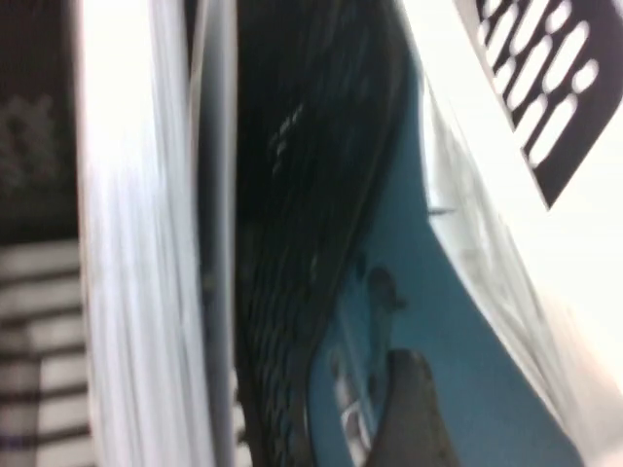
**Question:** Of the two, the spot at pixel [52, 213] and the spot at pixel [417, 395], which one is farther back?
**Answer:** the spot at pixel [52, 213]

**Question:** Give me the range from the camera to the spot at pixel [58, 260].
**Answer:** 39 cm

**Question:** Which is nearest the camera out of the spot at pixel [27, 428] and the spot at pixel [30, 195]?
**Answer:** the spot at pixel [27, 428]

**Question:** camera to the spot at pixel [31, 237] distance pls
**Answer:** 39 cm

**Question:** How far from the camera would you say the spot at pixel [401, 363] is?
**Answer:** 11 cm

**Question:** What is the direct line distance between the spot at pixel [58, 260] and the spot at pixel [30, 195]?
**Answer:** 5 cm

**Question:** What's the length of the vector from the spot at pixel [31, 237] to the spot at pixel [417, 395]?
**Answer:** 36 cm

